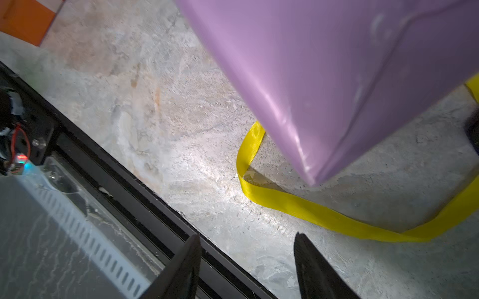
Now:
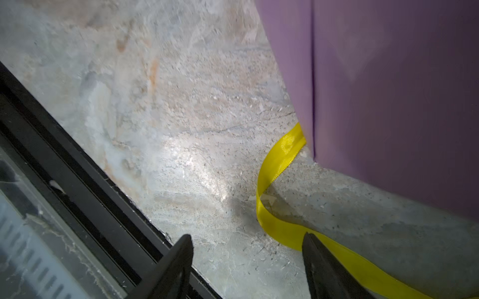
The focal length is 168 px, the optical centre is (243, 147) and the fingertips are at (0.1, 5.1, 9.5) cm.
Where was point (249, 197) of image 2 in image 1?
[235, 174]
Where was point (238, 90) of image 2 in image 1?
[217, 97]
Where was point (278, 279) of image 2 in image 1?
[265, 234]
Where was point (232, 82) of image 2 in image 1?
[211, 92]
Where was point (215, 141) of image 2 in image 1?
[206, 137]
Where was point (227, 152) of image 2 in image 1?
[215, 144]
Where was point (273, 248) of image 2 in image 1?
[258, 210]
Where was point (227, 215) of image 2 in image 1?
[222, 191]
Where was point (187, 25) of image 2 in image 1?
[176, 59]
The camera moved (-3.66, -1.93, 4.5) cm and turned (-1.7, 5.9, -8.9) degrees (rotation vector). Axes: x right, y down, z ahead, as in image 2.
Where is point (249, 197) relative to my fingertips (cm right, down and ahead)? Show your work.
In image 1: (235, 174)
Lens distortion: small
With the camera's turn undone = (235, 174) rotated by (1.7, -5.9, 8.9) degrees = (214, 166)
Shift in x = 214 - 249 = -35 px
Pixels from centre = 214 - 243 = -29 px
Depth = (focal length * move right - pixels from centre * move ahead) / shift = (168 * (-3.66) - (-29) * 4.5) / (-35) = (-614.88 - (-130.5)) / (-35) = -484.38 / (-35) = 13.8 cm
Right of the camera ≈ 0.5 cm
Down from the camera ≈ 3.8 cm
From the fingertips = (right, down, depth) - fingertips = (0.5, 3.8, 13.8) - (0.1, 5.1, 9.5) = (0.4, -1.3, 4.3) cm
Between the fingers? no
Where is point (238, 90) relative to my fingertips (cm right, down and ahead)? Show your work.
In image 1: (217, 97)
Lens distortion: small
With the camera's turn undone = (217, 97) rotated by (1.7, -5.9, 8.9) degrees = (207, 86)
Shift in x = 207 - 238 = -31 px
Pixels from centre = 207 - 243 = -36 px
Depth = (focal length * move right - pixels from centre * move ahead) / shift = (168 * (-3.66) - (-36) * 4.5) / (-31) = (-614.88 - (-162)) / (-31) = -452.88 / (-31) = 14.6 cm
Right of the camera ≈ -0.4 cm
Down from the camera ≈ -4.6 cm
From the fingertips = (right, down, depth) - fingertips = (-0.4, -4.6, 14.6) - (0.1, 5.1, 9.5) = (-0.5, -9.7, 5.1) cm
Between the fingers? no
